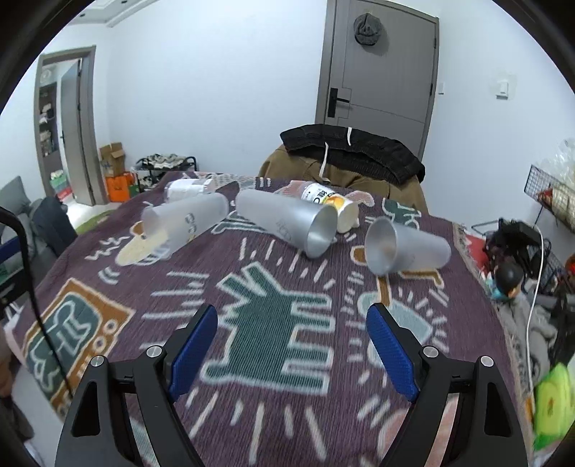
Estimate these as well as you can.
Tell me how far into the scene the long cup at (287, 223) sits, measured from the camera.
Its depth is about 32.6cm.
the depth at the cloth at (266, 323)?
Somewhere near 24.3cm.
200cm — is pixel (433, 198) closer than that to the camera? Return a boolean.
True
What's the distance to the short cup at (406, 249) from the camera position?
It's roughly 28.3cm from the lens.
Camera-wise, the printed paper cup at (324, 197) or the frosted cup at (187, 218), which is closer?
The frosted cup is nearer.
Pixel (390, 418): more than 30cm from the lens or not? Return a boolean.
False
